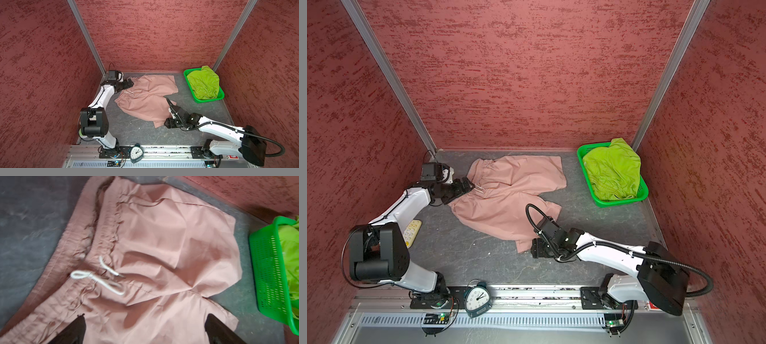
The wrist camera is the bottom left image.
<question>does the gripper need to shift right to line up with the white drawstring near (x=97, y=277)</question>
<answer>nope</answer>
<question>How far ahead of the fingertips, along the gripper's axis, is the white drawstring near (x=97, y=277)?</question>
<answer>11.3 centimeters</answer>
